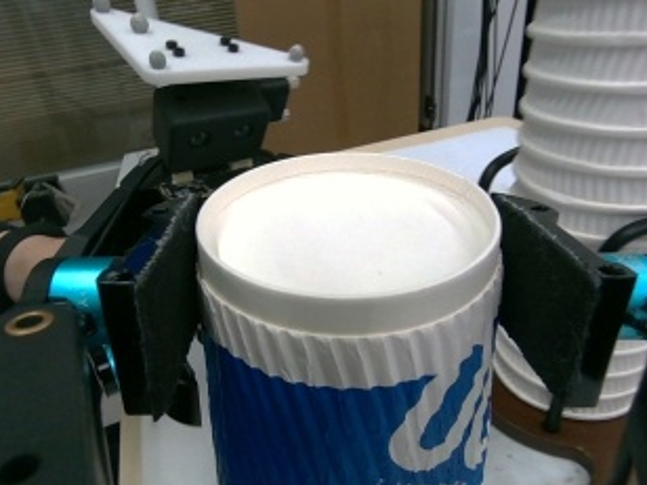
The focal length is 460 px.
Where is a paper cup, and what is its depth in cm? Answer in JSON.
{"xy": [349, 252], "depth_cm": 8.4}
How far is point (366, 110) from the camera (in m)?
1.946
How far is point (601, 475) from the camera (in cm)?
20.8
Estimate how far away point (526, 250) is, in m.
0.090
